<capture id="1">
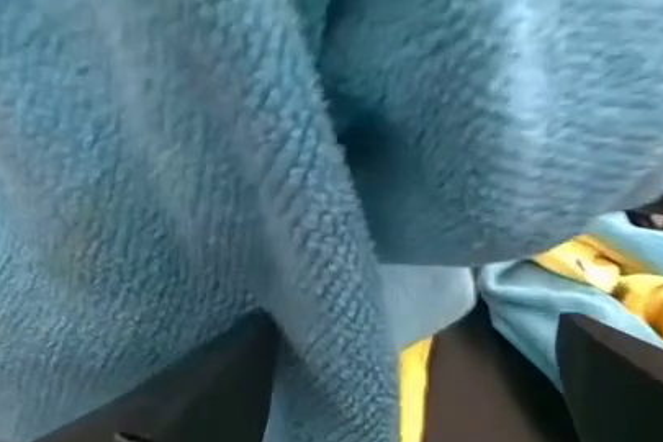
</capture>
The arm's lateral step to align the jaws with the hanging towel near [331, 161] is 0.6 inches left.
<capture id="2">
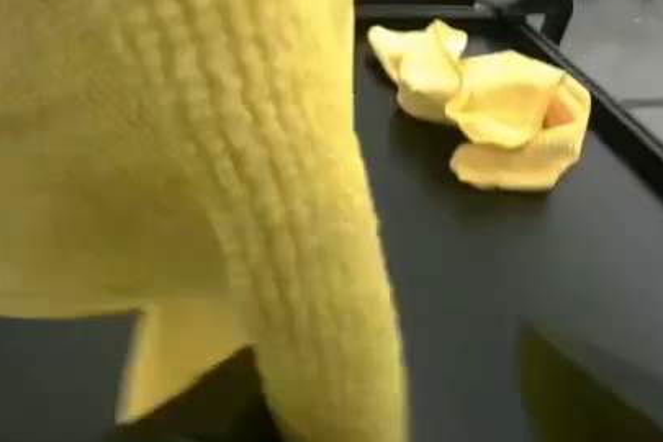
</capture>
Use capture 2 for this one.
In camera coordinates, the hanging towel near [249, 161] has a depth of 2.6 inches.
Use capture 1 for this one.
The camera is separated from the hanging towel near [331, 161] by 3.3 inches.
